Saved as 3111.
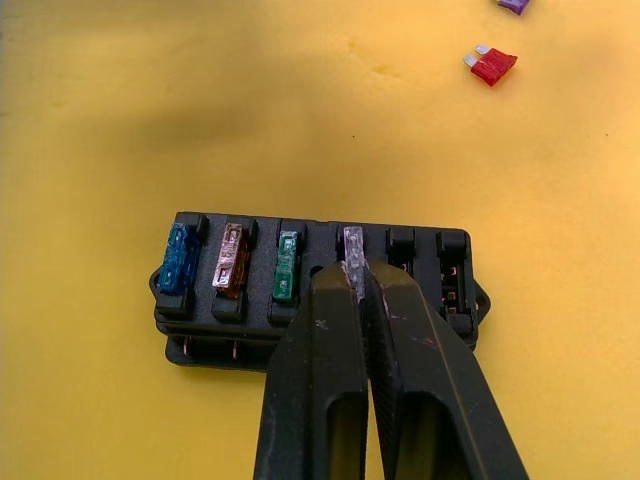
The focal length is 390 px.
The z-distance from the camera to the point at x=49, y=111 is 16.8 cm.
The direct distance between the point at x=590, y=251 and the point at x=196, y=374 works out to 14.9 cm.
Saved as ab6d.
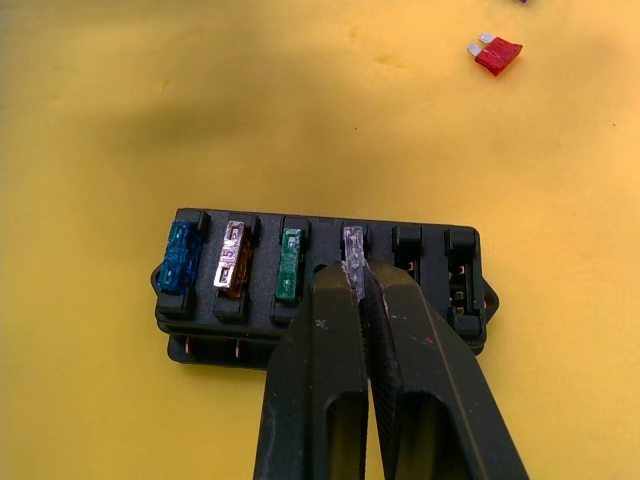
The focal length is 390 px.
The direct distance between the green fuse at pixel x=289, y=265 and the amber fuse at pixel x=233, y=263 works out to 1.6 cm.
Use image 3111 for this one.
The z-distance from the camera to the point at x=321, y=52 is 18.3 cm.
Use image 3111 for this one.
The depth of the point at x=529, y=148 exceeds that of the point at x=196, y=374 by 3.6 cm.
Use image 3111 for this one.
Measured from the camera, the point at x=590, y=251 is 14.8 cm away.
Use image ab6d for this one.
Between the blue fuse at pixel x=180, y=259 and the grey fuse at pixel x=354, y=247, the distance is 5.1 cm.
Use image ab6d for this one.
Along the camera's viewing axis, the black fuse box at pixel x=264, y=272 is 11.9 cm out.
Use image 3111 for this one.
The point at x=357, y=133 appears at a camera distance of 16.7 cm.
